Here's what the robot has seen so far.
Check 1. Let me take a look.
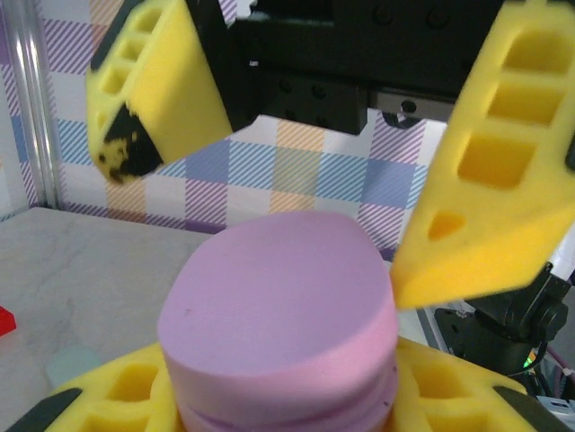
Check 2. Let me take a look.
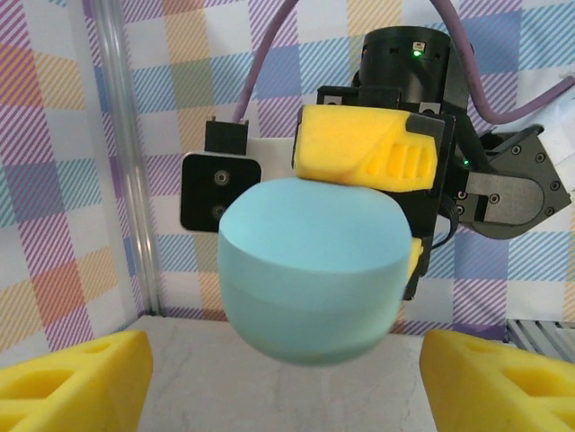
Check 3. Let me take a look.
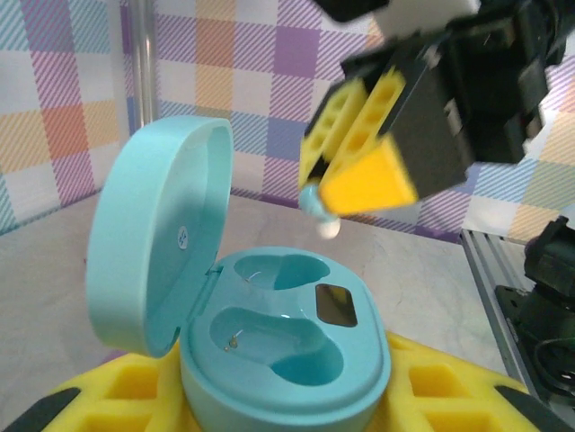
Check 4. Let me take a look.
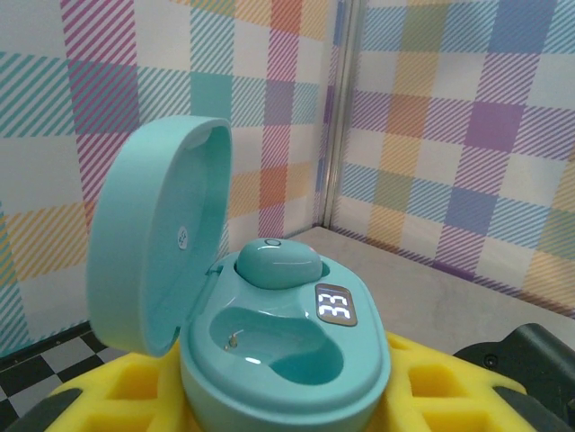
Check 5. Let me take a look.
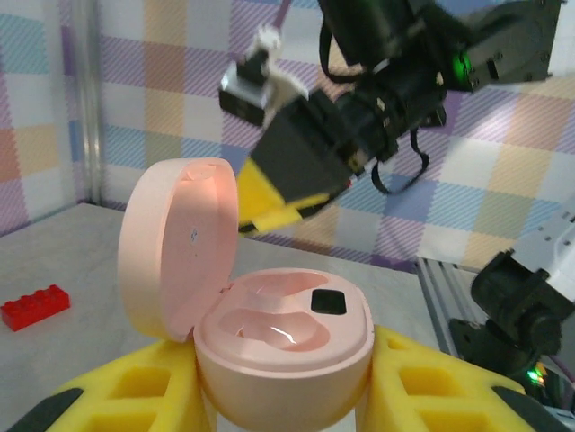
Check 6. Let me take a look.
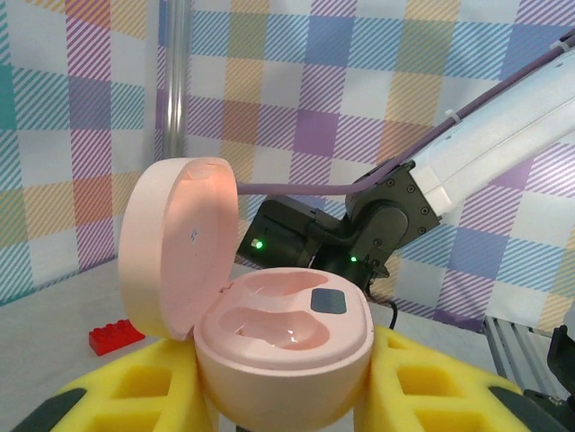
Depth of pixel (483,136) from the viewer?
10.7in
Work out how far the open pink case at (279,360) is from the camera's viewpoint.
2.4in
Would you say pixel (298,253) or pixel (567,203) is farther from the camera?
Pixel (567,203)
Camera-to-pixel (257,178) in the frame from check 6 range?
31.5in
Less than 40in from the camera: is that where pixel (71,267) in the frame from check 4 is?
Yep
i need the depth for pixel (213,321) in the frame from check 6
2.9in
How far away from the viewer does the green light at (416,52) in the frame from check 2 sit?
8.3in
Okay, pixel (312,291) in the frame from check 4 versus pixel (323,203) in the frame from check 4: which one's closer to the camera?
Pixel (312,291) in the frame from check 4
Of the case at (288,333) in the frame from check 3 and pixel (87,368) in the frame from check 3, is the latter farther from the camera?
Yep
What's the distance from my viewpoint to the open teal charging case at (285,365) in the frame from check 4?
2.5in
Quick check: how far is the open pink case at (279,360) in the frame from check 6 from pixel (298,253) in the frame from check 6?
9.9in
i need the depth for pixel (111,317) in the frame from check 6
20.8in
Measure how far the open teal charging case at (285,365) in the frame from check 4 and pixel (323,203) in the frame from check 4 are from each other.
35.2in
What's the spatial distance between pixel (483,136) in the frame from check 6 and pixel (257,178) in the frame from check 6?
22.5in
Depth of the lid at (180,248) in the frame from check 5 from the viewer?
3.0in
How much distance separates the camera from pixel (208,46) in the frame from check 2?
26.7in
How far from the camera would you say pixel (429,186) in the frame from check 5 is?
26.9in
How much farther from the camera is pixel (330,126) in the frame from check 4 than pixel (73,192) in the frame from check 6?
9.9in
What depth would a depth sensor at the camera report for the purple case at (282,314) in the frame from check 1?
2.2in
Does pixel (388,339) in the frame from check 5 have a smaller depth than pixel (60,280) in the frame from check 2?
Yep
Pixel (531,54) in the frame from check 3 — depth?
5.4in
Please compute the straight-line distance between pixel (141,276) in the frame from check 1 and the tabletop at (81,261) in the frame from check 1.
4.0in
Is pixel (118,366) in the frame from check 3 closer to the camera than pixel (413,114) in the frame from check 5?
Yep
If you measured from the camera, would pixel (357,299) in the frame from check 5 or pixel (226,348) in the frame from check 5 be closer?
Pixel (226,348) in the frame from check 5
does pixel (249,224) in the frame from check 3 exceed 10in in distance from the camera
Yep
